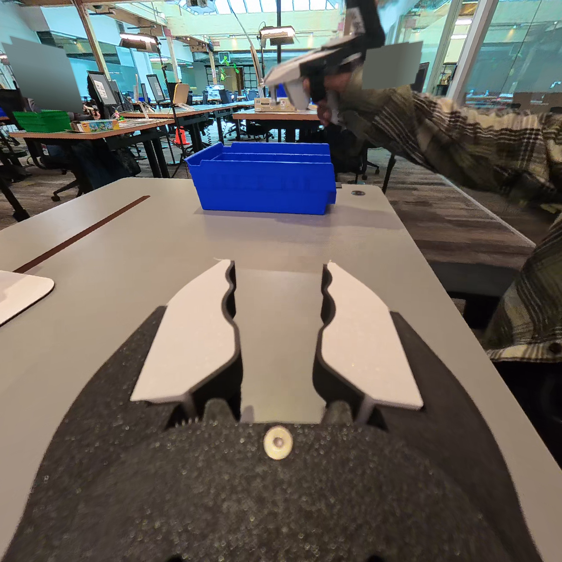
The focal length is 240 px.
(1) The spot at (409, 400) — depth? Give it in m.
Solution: 0.062 metres
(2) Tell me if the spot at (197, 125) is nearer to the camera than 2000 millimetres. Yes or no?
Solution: no
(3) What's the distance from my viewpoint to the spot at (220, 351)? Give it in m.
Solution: 0.074 metres
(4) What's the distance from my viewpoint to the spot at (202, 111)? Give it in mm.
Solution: 3077 millimetres
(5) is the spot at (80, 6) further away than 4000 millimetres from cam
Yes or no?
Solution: yes
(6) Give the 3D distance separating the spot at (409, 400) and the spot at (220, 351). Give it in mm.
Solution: 55 millimetres
